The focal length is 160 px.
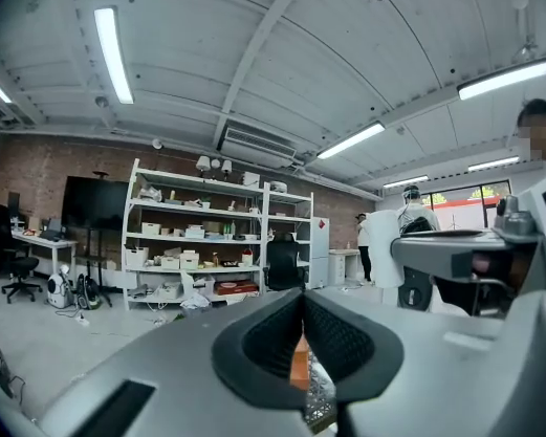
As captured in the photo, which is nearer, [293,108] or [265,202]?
[293,108]

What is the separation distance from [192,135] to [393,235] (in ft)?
11.046

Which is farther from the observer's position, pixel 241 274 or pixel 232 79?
pixel 241 274

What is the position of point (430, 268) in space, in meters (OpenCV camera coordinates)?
(0.123, 0.043, 0.087)

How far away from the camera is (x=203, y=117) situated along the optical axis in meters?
2.152

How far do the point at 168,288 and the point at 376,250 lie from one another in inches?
98.48

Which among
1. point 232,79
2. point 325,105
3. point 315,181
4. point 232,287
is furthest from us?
point 315,181

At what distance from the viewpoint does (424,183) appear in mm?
3469

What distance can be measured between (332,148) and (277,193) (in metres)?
1.156

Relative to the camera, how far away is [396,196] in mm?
4232

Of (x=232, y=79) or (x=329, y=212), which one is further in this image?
(x=329, y=212)

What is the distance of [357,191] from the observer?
12.991 feet

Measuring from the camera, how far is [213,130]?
248.1cm

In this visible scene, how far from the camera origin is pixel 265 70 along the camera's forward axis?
133.1cm

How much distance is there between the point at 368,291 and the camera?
101.84 inches

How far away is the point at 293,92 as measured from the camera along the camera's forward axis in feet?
5.261

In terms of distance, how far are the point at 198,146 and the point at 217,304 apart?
2.634 metres

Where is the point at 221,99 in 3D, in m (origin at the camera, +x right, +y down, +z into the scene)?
(-0.737, -1.575, 1.780)

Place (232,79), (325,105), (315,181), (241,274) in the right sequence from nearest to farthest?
(232,79), (325,105), (241,274), (315,181)

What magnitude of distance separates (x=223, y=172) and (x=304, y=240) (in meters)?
1.894

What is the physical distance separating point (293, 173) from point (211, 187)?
176.6cm

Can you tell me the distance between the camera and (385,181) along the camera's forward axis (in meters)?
3.889

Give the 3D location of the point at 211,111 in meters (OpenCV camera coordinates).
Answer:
(-0.836, -1.354, 1.759)
